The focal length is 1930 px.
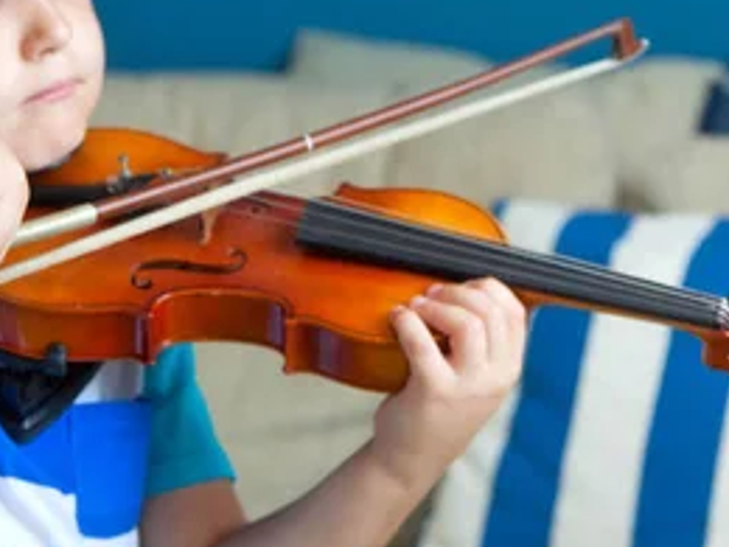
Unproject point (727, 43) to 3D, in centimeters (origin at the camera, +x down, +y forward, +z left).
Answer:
(-28, 235, -44)

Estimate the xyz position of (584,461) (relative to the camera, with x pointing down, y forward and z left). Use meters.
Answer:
(0.17, 1.73, -0.20)

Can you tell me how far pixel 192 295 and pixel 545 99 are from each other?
1.01 meters

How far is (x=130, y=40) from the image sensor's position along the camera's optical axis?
2.61 m

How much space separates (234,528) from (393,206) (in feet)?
0.68

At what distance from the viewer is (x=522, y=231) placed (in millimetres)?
1846

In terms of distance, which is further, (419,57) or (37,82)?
(419,57)

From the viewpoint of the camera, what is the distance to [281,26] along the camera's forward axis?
2533 mm

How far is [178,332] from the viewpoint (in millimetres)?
1062

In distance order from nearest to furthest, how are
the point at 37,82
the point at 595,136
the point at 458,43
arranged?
the point at 37,82
the point at 595,136
the point at 458,43

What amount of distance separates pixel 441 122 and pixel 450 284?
137mm

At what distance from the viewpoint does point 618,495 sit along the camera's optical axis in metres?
1.72

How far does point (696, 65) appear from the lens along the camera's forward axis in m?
2.25

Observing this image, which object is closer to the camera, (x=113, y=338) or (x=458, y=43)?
(x=113, y=338)

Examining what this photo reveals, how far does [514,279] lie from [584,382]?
0.70 metres

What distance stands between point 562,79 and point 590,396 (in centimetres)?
60

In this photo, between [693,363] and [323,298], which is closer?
[323,298]

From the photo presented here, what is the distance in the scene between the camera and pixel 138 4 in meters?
2.58

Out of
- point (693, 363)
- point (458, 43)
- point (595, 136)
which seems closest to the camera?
point (693, 363)

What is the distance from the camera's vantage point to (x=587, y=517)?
5.66ft

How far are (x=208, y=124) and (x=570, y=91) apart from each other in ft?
1.30

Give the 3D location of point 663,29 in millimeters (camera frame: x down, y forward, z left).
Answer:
(-300, 2366, -367)

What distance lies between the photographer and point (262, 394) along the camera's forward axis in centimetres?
195
